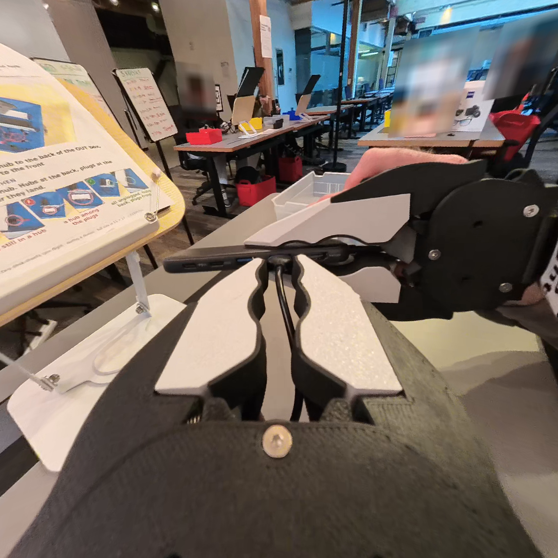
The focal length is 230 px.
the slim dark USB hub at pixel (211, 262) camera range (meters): 0.149
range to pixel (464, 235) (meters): 0.121
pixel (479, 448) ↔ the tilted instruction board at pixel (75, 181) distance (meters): 0.354
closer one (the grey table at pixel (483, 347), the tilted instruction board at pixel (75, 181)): tilted instruction board
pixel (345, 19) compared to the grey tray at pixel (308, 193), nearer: grey tray at pixel (308, 193)
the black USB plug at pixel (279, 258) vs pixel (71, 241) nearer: black USB plug at pixel (279, 258)
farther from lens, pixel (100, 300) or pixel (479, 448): pixel (100, 300)
